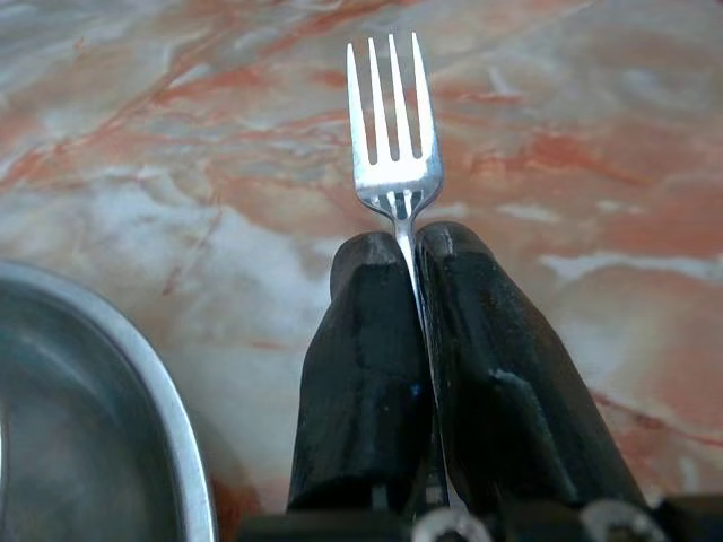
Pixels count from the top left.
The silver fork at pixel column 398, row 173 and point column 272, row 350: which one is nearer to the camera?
the silver fork at pixel column 398, row 173
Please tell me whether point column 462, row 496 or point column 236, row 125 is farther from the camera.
point column 236, row 125
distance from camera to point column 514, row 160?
0.204 m
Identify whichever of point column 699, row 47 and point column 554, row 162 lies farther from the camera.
point column 699, row 47
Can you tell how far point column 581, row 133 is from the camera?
0.217 m
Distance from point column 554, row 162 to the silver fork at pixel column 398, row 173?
0.117 m
